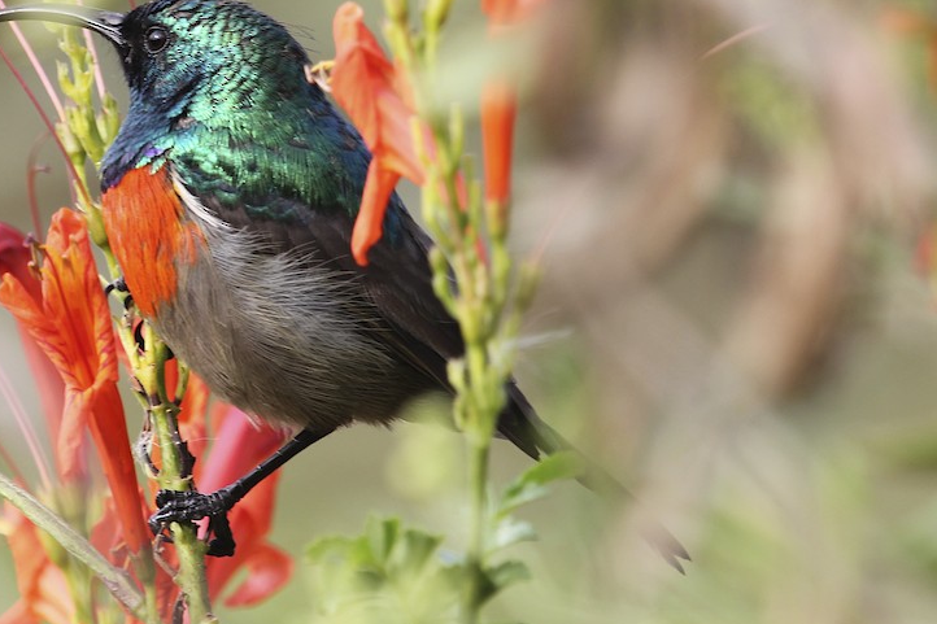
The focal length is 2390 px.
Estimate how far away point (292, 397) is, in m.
0.32
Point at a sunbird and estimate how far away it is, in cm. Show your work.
Pixel: (269, 238)
Endpoints: (113, 14), (680, 568)
Apparent size = sqrt((680 - 113)**2 + (568 - 14)**2) = 793 px
Actual size ~ 10.5 cm
Distance from the camera = focal length * actual size / apparent size = 2390 * 10.5 / 793 = 31.6 cm
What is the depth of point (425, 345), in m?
0.32
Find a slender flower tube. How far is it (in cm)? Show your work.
Pixel: (82, 361)
Endpoints: (53, 216), (135, 554)
Apparent size = sqrt((135 - 53)**2 + (554 - 216)**2) = 348 px
Actual size ~ 3.7 cm
Distance from the camera = focal length * actual size / apparent size = 2390 * 3.7 / 348 = 25.4 cm
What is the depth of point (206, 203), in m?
0.32
